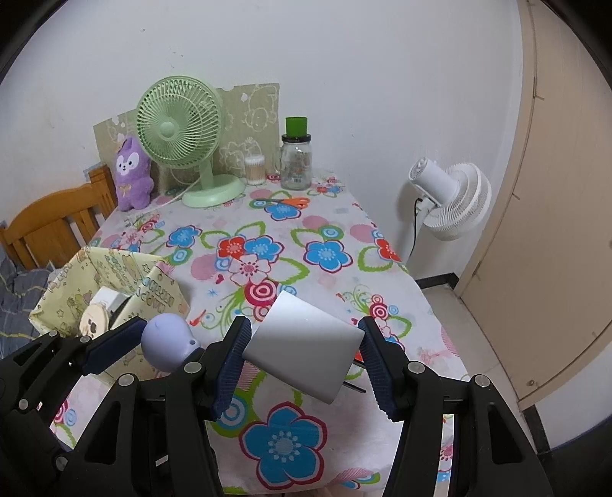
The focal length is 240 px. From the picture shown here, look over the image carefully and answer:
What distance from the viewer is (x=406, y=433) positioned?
0.047 meters

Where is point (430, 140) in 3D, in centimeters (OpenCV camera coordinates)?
(45.6, -43.4, 67.6)

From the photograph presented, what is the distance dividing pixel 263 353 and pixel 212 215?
45.9 centimetres

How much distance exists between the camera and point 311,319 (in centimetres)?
10.5

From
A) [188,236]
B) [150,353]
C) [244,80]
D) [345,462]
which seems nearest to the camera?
[150,353]

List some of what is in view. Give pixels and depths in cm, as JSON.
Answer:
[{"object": "charger", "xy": [304, 346], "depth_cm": 9.9}]

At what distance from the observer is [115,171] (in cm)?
48.5

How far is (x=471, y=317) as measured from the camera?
3.702 ft

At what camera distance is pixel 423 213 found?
693 mm

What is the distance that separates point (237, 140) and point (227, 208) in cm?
23.8

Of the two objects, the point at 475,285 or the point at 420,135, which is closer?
the point at 420,135

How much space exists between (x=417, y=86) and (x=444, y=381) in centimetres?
83.0

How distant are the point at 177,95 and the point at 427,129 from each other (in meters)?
0.763

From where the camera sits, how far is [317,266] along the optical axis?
37.1cm

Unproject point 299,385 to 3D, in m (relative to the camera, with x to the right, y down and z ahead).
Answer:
(-0.002, 0.053, 0.090)

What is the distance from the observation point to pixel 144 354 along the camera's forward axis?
0.389 ft

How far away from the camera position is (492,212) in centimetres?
88.9

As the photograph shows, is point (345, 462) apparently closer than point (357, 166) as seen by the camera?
Yes
